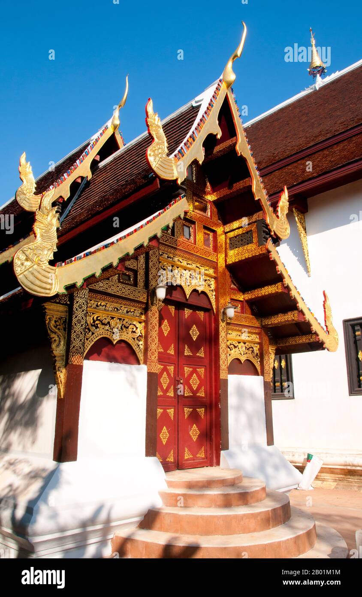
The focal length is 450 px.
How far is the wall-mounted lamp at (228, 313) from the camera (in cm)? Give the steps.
Edges: (229, 301), (226, 320)
Actual span ≈ 27.2 cm
Span in pixels = √((229 − 226)² + (320 − 301)²) = 19 px
Distance = focal length × actual span ÷ span in pixels = 450 × 27.2 ÷ 19 = 644.2 cm
